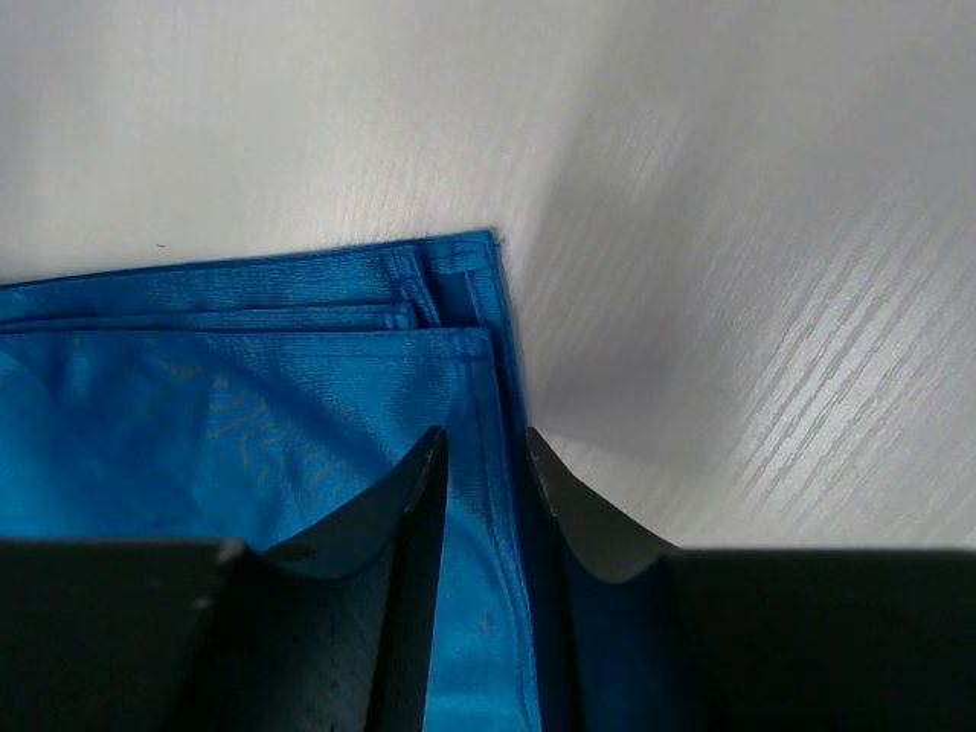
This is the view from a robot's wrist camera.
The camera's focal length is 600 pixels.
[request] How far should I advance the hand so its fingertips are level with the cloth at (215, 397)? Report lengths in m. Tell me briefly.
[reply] Something like 0.032 m.
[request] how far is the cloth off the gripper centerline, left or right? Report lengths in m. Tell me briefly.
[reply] About 0.085 m to the left, I think.
